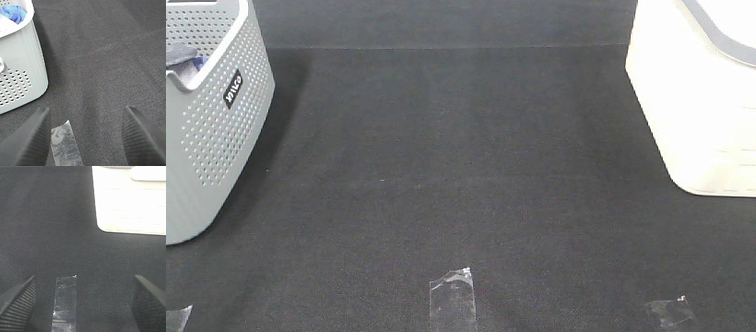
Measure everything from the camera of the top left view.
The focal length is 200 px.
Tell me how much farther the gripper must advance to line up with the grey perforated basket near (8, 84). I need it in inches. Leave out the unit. 9.2
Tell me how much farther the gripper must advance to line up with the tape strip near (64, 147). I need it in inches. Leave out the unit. 7.7
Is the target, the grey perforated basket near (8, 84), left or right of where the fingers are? left
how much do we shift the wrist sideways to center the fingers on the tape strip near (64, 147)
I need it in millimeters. left: 35
